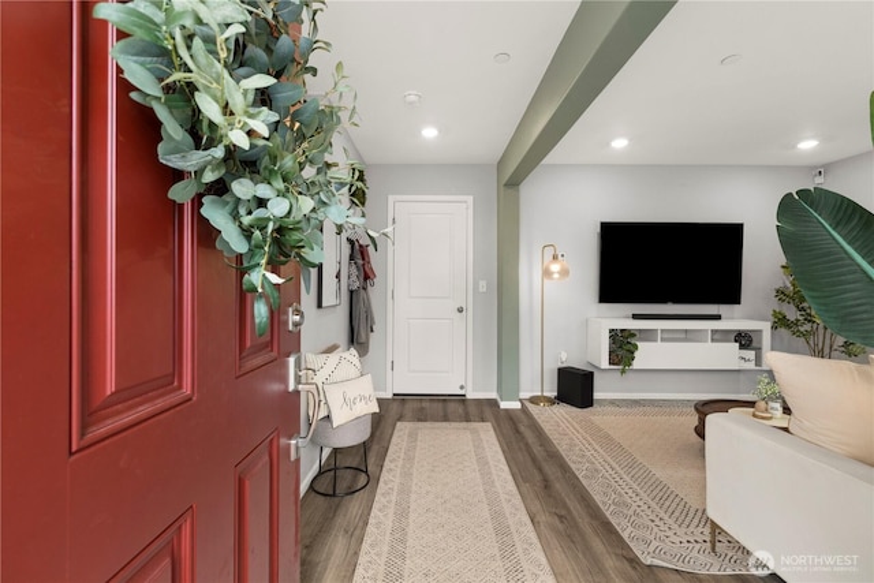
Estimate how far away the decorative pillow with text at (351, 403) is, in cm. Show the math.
Endpoints: (328, 406), (375, 394)
Physical size ~ 26.1 cm
Size in pixels = sqrt((375 - 328)**2 + (406 - 394)**2) = 49 px
Focal length ~ 410 px
Distance = focal length * physical size / size in pixels = 410 * 26.1 / 49 = 218.4 cm
